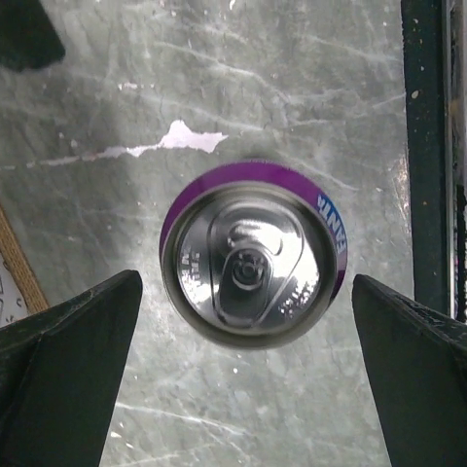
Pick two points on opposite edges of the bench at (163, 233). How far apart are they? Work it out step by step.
Real size ≈ 24.5 cm
Edges: (17, 233), (411, 233)
Size in the image = 411 − 17 = 394 px
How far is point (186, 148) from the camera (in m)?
0.223
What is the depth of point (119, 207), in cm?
23.3
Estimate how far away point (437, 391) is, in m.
0.079
